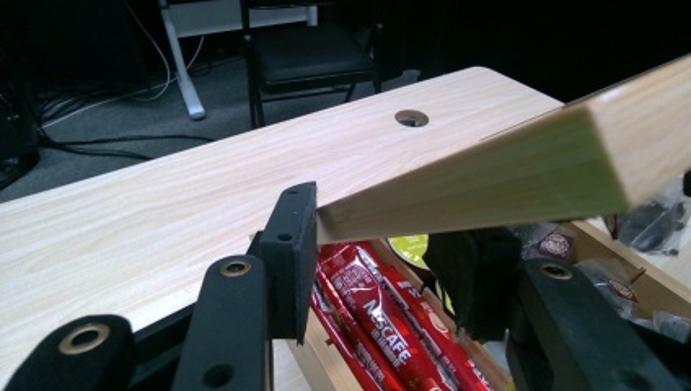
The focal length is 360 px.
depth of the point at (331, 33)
134.5 centimetres

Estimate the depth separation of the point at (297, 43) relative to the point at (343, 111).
73.5 centimetres

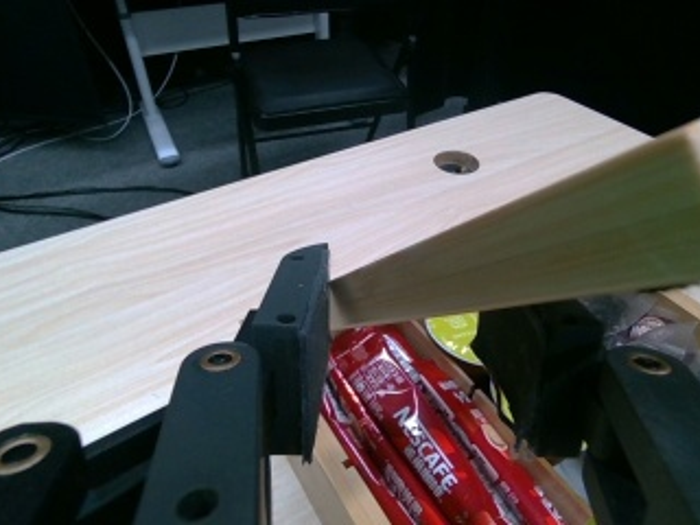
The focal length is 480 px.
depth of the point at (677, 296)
26.6 centimetres

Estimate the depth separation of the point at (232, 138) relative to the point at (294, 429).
174.4 centimetres

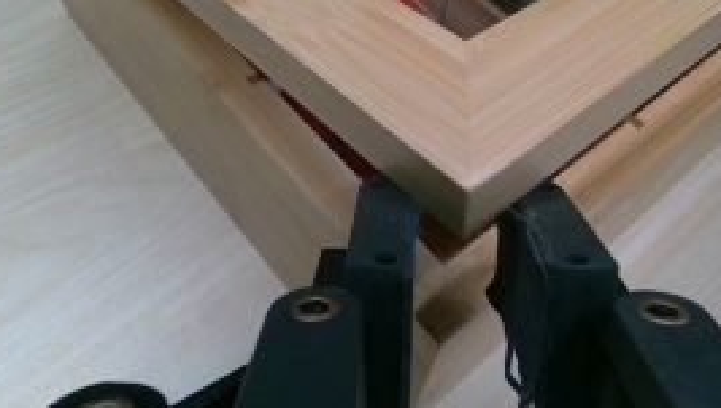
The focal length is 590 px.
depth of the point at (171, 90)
18.5 centimetres

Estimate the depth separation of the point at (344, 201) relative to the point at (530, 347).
3.0 centimetres

